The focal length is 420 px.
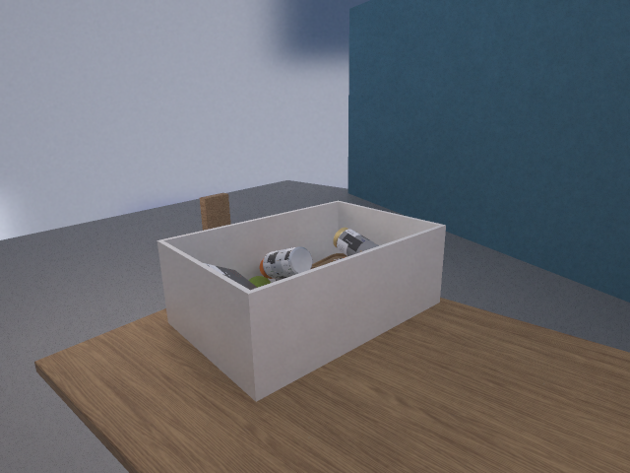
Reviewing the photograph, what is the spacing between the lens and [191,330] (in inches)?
37.87

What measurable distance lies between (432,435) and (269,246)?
2.240 feet

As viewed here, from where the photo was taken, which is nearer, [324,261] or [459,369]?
[459,369]

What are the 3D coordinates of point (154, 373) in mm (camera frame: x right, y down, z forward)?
(-332, 284, 874)

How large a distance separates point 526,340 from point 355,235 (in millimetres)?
468

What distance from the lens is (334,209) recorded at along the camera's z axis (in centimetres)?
136.3

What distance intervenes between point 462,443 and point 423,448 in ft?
0.213

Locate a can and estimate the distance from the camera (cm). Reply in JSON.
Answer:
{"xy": [287, 262], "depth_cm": 95.0}

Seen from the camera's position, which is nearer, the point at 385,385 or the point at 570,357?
the point at 385,385

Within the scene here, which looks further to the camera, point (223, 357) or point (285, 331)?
point (223, 357)

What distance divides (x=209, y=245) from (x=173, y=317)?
0.647ft

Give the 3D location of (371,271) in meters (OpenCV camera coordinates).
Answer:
(0.124, 0.077, 0.930)

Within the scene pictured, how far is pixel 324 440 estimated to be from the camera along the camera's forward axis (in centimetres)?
69.4

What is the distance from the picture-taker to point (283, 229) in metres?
1.243

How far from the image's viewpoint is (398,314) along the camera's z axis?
1038 millimetres

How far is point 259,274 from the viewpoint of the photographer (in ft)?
4.003

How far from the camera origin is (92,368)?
35.31 inches

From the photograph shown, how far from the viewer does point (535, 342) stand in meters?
0.964
